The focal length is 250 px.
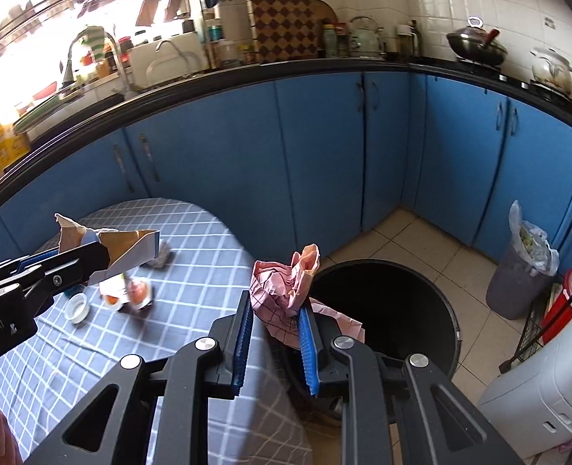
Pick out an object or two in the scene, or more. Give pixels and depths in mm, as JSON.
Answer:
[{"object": "black bin", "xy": [387, 303], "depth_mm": 358}]

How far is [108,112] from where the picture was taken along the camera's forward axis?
38.4 centimetres

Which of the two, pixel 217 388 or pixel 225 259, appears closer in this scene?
pixel 217 388

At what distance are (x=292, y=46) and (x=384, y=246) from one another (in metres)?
1.01

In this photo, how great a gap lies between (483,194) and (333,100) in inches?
29.45

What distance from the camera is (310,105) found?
644 millimetres

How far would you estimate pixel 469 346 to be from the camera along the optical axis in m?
0.65

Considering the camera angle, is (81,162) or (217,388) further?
(81,162)

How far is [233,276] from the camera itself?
24.8cm

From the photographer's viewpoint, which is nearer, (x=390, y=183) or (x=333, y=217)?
(x=333, y=217)

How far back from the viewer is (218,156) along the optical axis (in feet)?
1.84

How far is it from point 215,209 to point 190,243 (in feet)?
1.14

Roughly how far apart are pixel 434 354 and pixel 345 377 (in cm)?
29.5

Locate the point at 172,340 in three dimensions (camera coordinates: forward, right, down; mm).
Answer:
(194, -102, 98)

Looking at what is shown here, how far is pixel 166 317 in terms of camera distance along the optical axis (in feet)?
0.70

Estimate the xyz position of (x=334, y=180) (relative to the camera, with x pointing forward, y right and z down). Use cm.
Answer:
(85.3, 17.3, -18.2)

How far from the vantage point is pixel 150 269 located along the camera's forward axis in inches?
10.55

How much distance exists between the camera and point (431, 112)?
2.794ft
